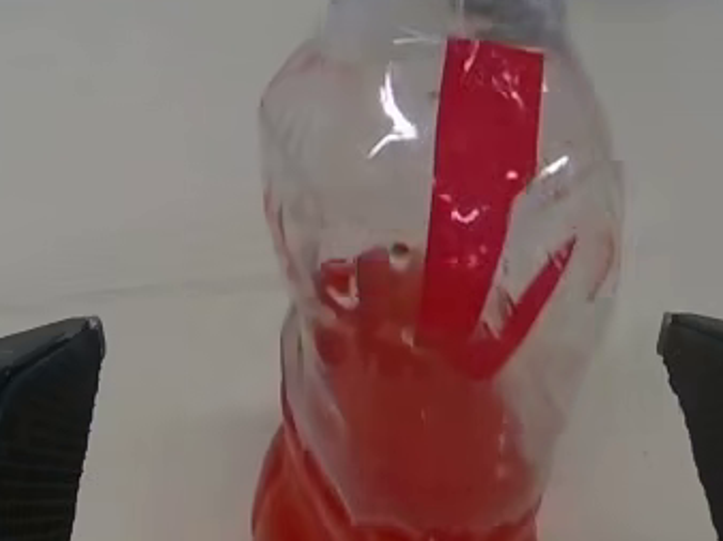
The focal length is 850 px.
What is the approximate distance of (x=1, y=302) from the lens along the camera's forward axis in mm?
268

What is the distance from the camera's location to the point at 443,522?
14.0 cm

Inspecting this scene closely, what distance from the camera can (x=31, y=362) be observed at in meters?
0.08

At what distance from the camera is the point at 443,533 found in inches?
5.53
